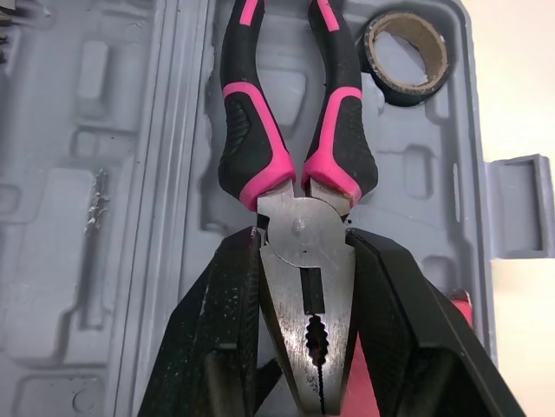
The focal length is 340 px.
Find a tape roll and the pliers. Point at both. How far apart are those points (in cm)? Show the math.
Tape roll: pixel (404, 92), depth: about 14.3 cm
Pliers: pixel (300, 223), depth: about 8.9 cm
Difference across the image: about 7.2 cm
Depth difference = 14.3 - 8.9 = 5.4 cm
Total distance = sqrt(difference across the image^2 + depth difference^2) = sqrt(7.2^2 + 5.4^2) = 9.0 cm
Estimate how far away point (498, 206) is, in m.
0.13
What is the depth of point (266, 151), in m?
0.10
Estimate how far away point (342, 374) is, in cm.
7.5
